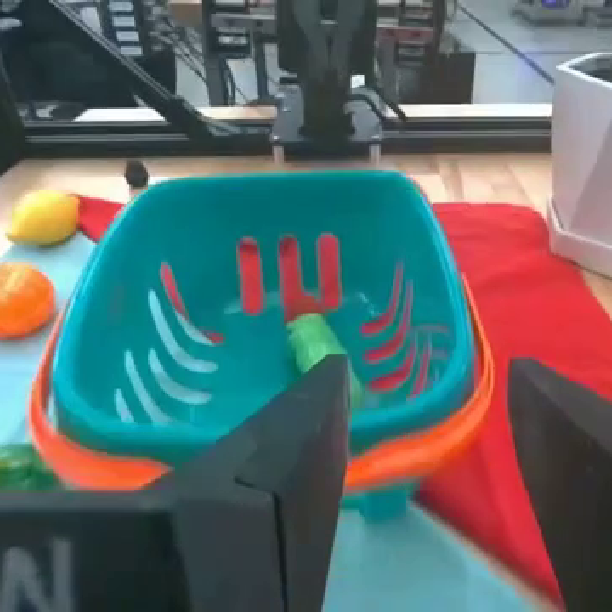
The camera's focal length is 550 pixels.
[INFO] L/R offset to the red cloth located at 546,322: 10.4 cm to the right
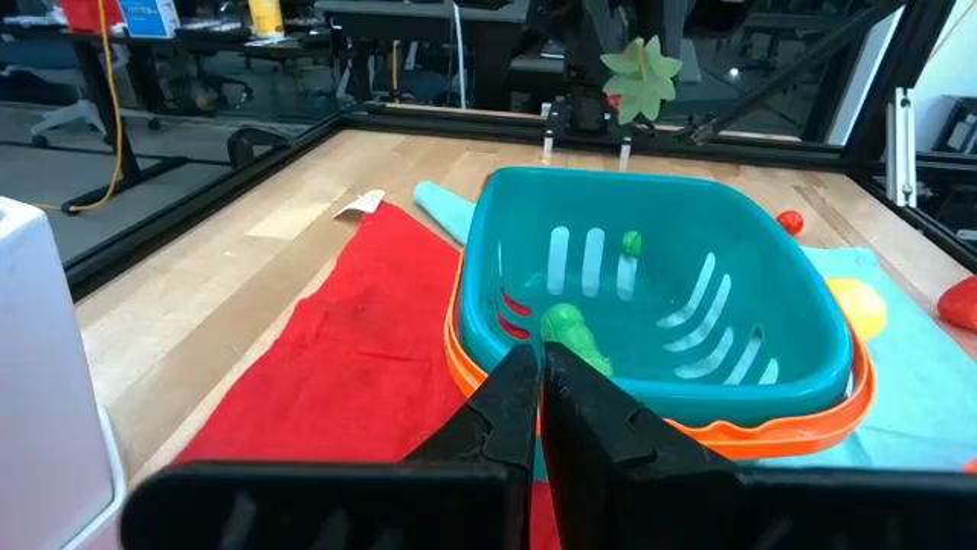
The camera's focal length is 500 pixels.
[INFO] L/R offset to the green vegetable located at 565,329: 3.2 cm to the right
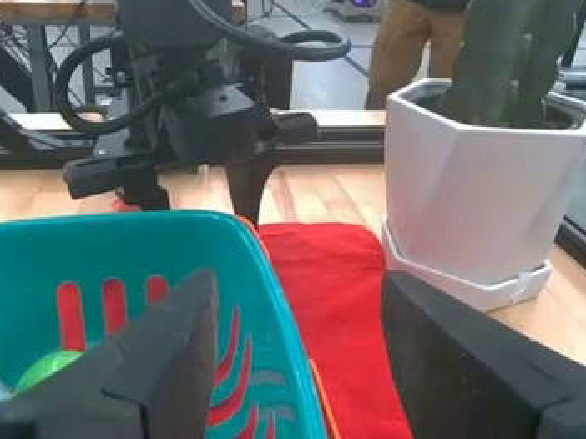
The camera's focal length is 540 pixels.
[INFO] L/R offset to the small teal plastic basket located at 35,284: 13.5 cm to the left
